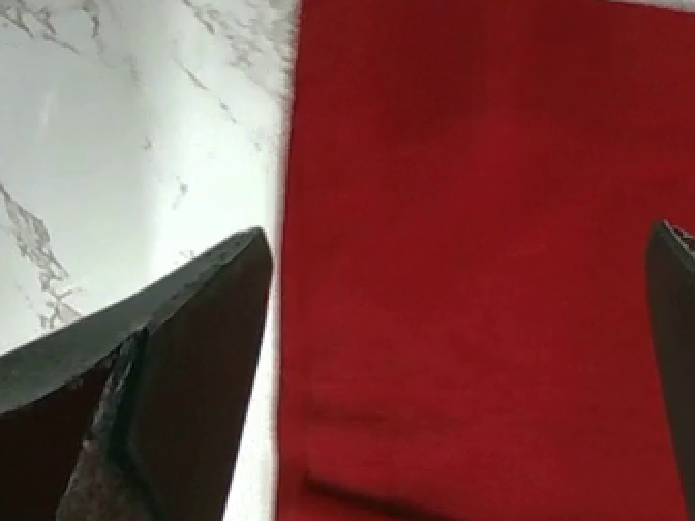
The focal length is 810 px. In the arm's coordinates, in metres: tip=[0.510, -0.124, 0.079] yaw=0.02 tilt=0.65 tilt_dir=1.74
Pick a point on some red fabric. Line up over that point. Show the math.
Red fabric: pixel (495, 141)
Going straight down, the gripper lands at: (482, 163)
Error right in the image ~ 0.003 m
Error up in the image ~ 0.006 m
Image right, in the arm's axes = (cos(yaw), sin(yaw)) = (cos(0.02), sin(0.02)) = (1.000, 0.020)
Image up, in the arm's axes = (-sin(yaw), cos(yaw)) = (-0.020, 1.000)
Move = error right * image right + error up * image up = 0.003 * (1.000, 0.020) + 0.006 * (-0.020, 1.000) = (0.003, 0.006) m
New position = tip + move = (0.510, -0.124) + (0.003, 0.006) = (0.513, -0.118) m
Length of the move = sqrt(0.003**2 + 0.006**2) = 0.007 m
Lined up before the move (within 0.02 m)? 0.007 < 0.02, so yes
